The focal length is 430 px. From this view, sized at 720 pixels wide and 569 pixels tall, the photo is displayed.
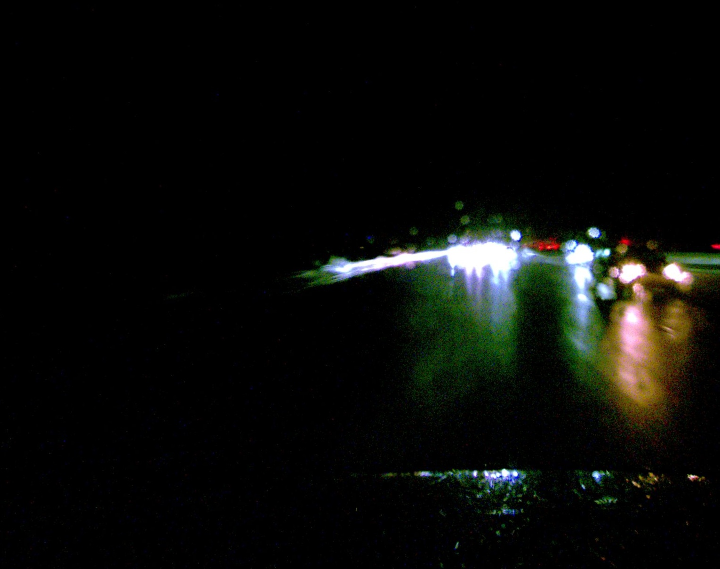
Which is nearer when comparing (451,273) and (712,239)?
(451,273)

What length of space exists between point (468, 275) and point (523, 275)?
3113mm

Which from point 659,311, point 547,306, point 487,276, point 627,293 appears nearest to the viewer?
point 659,311

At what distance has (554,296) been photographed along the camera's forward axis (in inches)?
504

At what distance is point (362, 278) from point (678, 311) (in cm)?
1625

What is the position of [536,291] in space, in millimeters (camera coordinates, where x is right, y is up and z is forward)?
(6138, -279, 14231)

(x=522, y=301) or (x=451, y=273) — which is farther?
(x=451, y=273)

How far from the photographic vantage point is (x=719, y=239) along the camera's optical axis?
51.3 meters

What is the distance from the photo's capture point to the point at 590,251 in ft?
48.2

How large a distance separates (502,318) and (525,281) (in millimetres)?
9798

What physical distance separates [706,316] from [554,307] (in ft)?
11.3

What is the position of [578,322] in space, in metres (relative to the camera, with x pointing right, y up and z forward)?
(4.60, -0.83, 8.50)

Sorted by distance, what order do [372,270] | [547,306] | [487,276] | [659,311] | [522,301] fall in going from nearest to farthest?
1. [659,311]
2. [547,306]
3. [522,301]
4. [487,276]
5. [372,270]

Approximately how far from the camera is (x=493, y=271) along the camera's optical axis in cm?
2588

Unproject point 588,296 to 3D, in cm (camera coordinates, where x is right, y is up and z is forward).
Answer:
(717, -42, 1256)

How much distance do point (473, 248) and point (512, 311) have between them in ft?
179

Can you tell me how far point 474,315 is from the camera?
10277 millimetres

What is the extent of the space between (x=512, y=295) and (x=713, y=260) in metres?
12.9

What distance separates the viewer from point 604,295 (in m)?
12.4

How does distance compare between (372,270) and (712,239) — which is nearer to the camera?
(372,270)

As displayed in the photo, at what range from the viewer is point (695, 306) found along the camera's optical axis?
9402 mm

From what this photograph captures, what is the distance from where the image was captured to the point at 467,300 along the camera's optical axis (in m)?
13.1

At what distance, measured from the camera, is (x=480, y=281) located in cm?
1954
